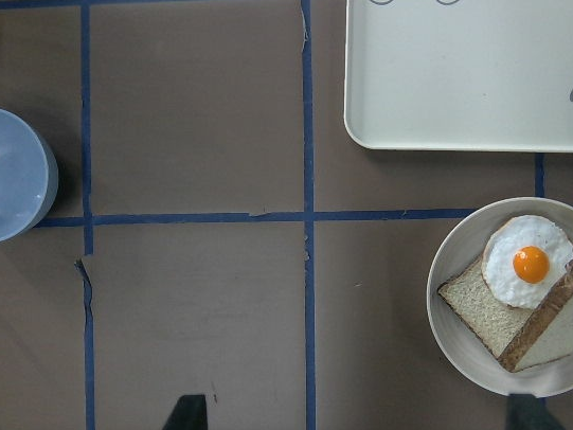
the plate at (555,377) offset from the fingertips along pointing direction: 32.3cm
left or right from the gripper to the plate at (555,377): right
